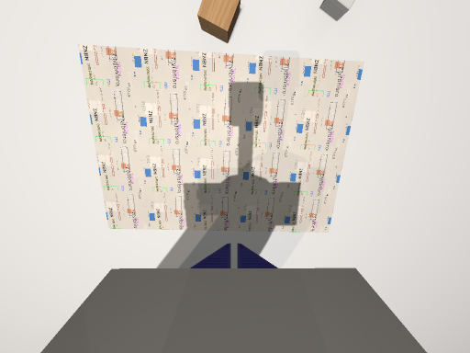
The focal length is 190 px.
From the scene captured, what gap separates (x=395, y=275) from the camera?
0.953ft

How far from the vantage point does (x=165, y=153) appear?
0.738 feet

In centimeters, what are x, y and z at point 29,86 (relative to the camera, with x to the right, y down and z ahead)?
(-21.6, -9.5, 20.0)

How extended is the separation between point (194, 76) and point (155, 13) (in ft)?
0.216

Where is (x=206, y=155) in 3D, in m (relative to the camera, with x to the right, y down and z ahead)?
(-0.033, -0.026, 0.227)

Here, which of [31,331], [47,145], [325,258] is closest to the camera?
[47,145]

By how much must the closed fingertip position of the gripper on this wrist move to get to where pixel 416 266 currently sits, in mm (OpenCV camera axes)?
(275, 81, 136)

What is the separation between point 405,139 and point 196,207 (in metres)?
0.271

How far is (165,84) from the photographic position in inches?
8.03

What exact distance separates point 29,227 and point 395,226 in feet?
1.612

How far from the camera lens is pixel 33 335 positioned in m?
0.300

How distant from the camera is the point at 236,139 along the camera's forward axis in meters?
0.223

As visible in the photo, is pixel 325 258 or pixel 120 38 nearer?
pixel 120 38

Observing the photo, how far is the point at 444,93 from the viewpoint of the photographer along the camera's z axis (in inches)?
8.53

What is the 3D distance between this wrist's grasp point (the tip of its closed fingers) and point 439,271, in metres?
0.355

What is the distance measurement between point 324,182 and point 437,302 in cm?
29.9

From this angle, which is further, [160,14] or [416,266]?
[416,266]

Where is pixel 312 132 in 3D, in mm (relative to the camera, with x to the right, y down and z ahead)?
(91, -51, 224)

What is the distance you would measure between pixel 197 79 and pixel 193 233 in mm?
190

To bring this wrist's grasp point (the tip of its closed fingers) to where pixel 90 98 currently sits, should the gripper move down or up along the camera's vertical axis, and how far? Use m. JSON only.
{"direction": "up", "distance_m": 0.140}

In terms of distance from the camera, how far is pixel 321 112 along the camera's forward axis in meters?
0.217

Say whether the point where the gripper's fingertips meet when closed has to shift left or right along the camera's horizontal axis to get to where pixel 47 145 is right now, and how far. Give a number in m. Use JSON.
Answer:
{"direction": "left", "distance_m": 0.215}

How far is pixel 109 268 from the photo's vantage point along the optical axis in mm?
269

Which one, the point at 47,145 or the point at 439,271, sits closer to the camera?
the point at 47,145

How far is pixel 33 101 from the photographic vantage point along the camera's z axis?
0.204 m

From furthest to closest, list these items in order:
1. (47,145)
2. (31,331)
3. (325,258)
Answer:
(31,331), (325,258), (47,145)

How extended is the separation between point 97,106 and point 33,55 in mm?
72
